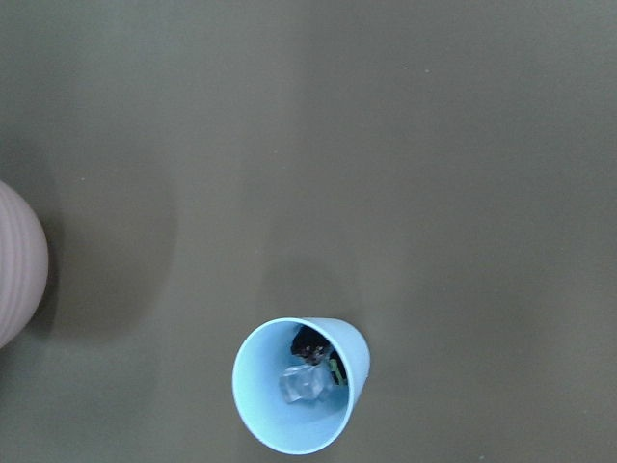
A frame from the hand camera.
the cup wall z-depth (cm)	28.6
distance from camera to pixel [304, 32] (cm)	36.2
